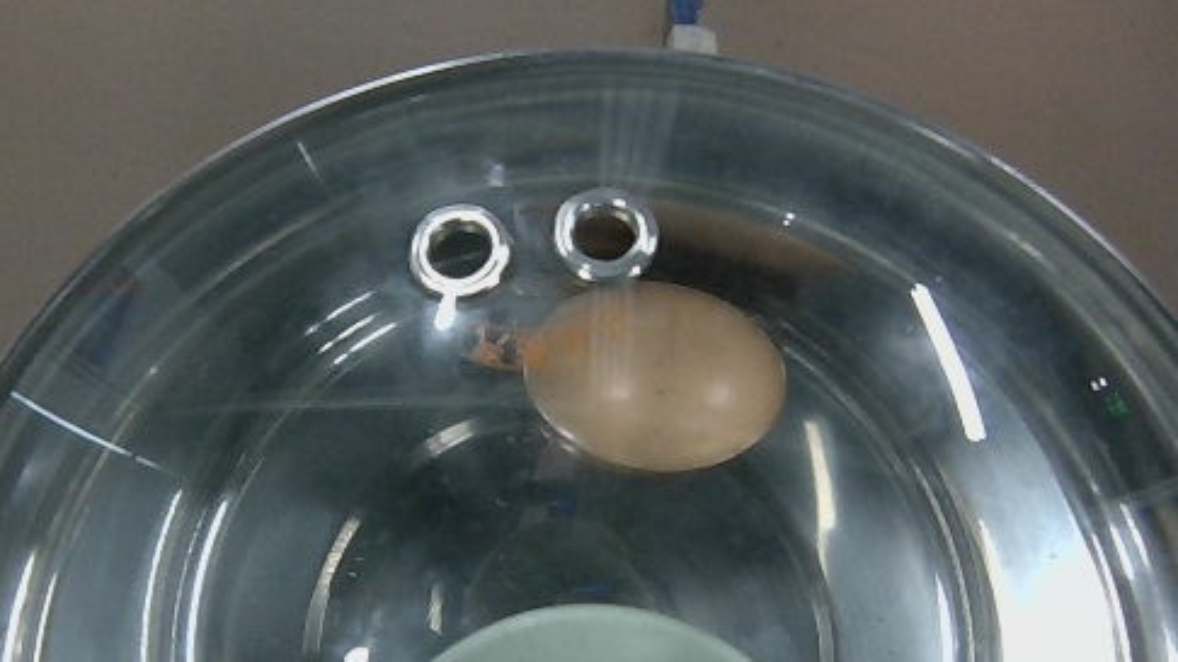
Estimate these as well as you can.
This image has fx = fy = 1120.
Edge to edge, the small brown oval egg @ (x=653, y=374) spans 6 centimeters.
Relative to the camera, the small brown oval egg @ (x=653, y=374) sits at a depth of 24 centimeters.
